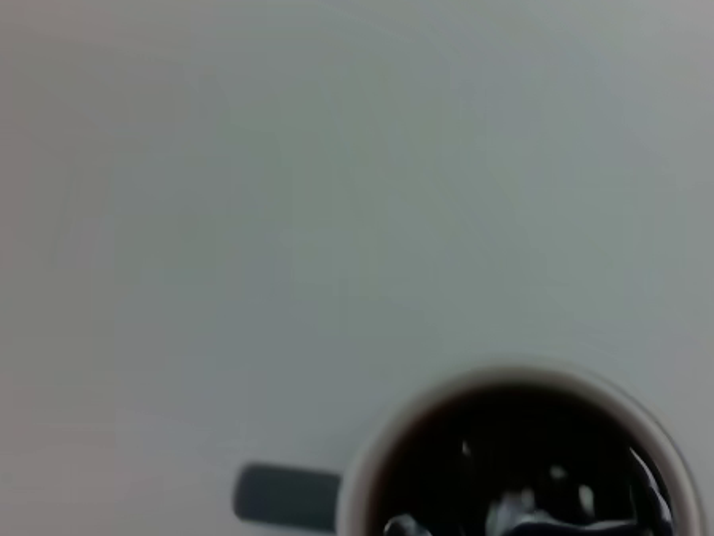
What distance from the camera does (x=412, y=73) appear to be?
34.8 cm

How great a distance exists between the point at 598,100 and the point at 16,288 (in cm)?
21.9

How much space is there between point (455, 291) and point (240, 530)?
10.5 centimetres

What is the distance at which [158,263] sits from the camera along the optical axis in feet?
1.142

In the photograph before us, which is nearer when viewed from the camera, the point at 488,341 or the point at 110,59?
the point at 488,341

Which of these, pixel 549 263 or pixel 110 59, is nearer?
pixel 549 263

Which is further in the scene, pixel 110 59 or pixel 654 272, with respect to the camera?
pixel 110 59

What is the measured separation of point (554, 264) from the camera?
0.319m

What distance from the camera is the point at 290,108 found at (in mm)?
354

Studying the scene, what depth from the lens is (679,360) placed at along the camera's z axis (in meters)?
0.304

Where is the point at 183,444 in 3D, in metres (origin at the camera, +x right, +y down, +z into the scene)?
(-0.059, 0.060, 0.328)

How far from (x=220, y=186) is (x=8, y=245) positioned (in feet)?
0.279

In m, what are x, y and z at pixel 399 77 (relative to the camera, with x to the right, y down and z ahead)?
(0.015, -0.069, 0.348)

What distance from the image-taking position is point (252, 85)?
0.360m

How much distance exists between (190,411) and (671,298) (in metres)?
0.161

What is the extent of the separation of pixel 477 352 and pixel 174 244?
11.6cm

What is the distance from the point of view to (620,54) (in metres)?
0.334

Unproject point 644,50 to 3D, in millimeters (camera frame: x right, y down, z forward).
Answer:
(97, -74, 333)

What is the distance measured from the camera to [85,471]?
333 mm

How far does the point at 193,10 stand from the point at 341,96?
0.073 metres

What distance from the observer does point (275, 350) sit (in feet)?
1.085
